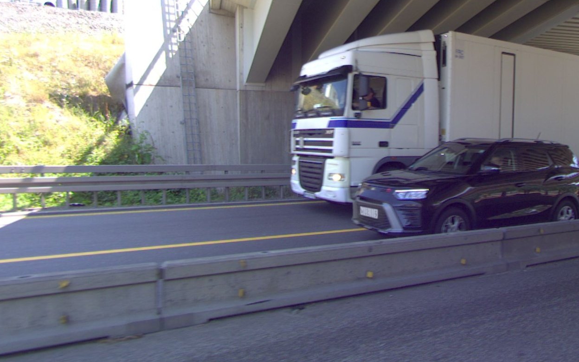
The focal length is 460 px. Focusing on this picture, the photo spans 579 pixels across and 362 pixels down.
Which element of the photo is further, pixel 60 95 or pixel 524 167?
pixel 60 95

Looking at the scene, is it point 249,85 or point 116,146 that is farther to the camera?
point 249,85

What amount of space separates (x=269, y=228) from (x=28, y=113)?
1008 centimetres

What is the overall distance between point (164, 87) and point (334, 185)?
9.30 metres

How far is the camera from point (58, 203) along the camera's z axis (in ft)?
35.4

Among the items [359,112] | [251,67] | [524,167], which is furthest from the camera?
[251,67]

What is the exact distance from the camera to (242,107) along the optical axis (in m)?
17.4

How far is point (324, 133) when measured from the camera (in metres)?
10.4

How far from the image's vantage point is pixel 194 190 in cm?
1400

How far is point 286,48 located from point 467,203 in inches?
506

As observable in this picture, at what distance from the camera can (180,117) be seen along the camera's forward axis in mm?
16697

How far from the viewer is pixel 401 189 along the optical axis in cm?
679

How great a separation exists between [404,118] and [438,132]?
104 centimetres

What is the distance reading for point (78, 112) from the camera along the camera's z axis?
15.6 meters

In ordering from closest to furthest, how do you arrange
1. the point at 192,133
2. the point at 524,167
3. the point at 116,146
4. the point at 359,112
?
the point at 524,167 → the point at 359,112 → the point at 116,146 → the point at 192,133

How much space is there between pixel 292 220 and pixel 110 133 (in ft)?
30.3

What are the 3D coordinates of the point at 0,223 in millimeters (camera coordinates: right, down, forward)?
(-4916, 678, 8538)

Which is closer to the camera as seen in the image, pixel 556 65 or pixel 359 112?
pixel 359 112

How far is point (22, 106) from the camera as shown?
50.1ft

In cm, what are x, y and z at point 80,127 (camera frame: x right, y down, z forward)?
(-659, -167, 1534)

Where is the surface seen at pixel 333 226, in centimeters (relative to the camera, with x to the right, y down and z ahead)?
(80, 77, 819)

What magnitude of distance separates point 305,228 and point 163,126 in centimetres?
1009

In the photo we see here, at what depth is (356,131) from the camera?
9.22 metres
